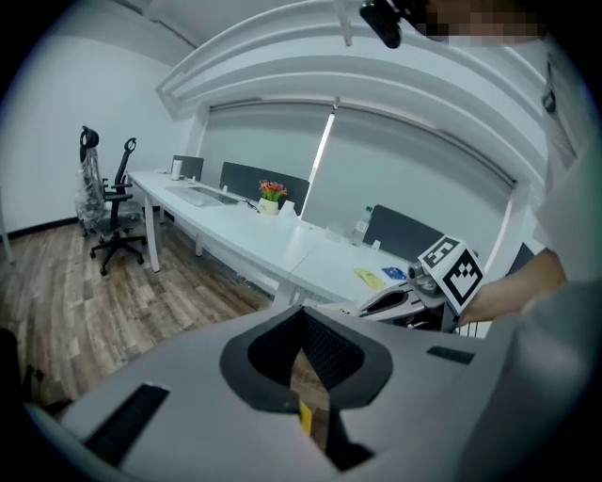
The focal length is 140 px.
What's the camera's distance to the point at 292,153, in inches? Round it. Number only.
45

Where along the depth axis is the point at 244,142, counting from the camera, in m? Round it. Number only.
1.29

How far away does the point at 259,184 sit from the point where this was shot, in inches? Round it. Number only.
37

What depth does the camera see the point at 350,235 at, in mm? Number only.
1093

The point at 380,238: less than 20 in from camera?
No

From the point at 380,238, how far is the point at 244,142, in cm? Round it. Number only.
157

